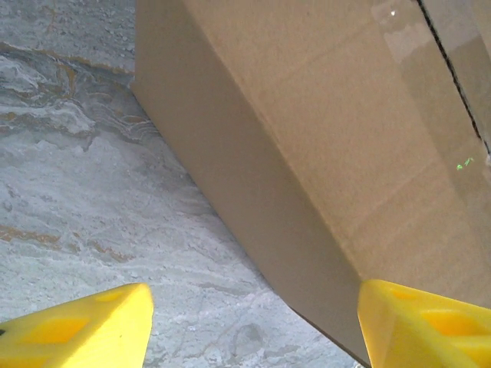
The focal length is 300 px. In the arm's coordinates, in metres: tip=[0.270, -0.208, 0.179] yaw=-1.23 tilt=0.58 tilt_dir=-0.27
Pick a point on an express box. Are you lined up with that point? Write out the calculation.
Express box: at (330, 138)
Going straight down, the gripper lands at: (183, 231)
Offset right in the picture ≈ 0.023 m
Offset up in the picture ≈ 0.049 m
Picture right, in the arm's axes = (cos(yaw), sin(yaw)) = (cos(-1.23), sin(-1.23)) = (0.334, -0.942)
Picture up, in the arm's axes = (-sin(yaw), cos(yaw)) = (0.942, 0.334)
Move = offset right · picture right + offset up · picture up = 0.023 · (0.334, -0.942) + 0.049 · (0.942, 0.334) = (0.054, -0.005) m
Goal = tip + move = (0.270, -0.208) + (0.054, -0.005) = (0.324, -0.213) m
Length of the move = √(0.054² + (-0.005)²) = 0.054 m
Lined up (within 0.02 m)? 0.054 ≥ 0.02, so no
